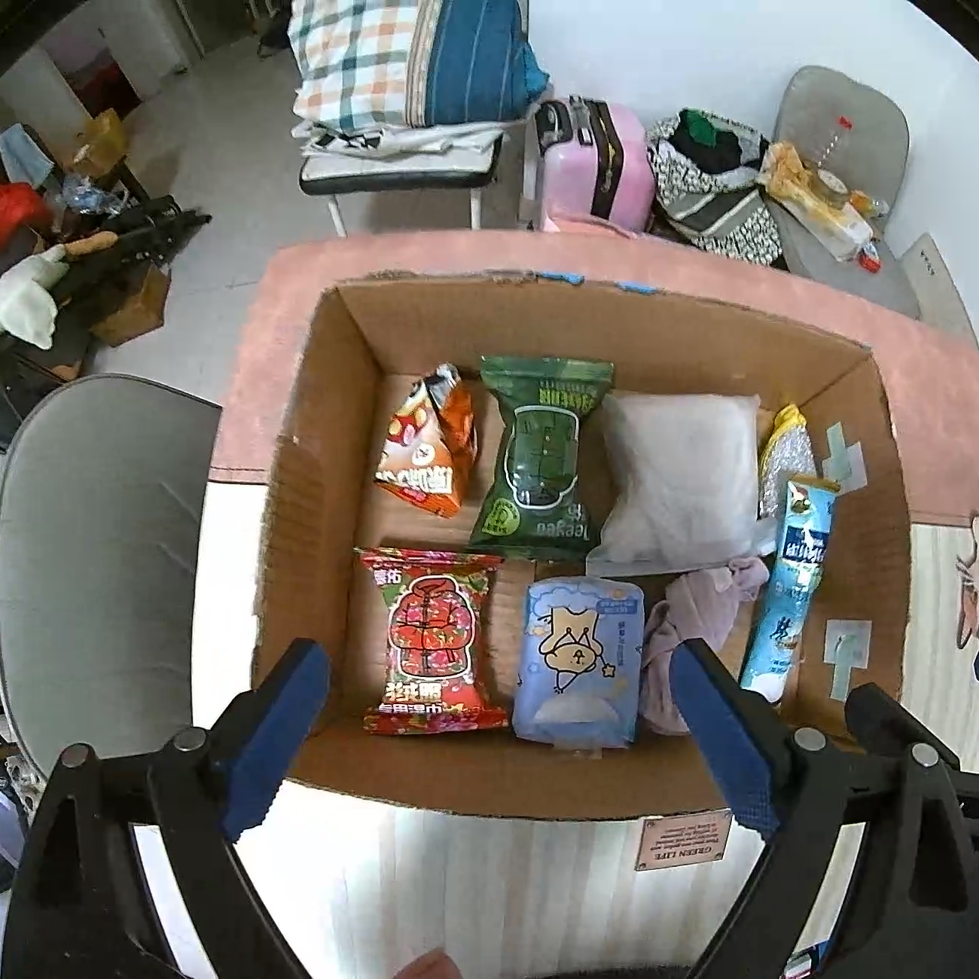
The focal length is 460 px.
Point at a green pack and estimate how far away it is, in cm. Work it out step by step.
Pixel: (543, 460)
Endpoints: (535, 561), (547, 357)
Size in pixels = √((547 − 535)² + (561 − 357)²) = 204 px
Real size ≈ 12.3 cm
Distance from the camera = focal length × real size ÷ size in pixels = 460 × 12.3 ÷ 204 = 27.7 cm
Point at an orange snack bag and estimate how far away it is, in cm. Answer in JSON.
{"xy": [426, 445], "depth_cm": 24.5}
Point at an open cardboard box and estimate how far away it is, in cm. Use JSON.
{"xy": [313, 483], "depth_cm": 22.6}
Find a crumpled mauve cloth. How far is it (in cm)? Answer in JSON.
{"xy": [690, 626], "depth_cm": 23.5}
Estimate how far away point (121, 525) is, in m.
0.274
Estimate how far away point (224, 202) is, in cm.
123.9
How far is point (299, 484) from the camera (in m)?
0.213
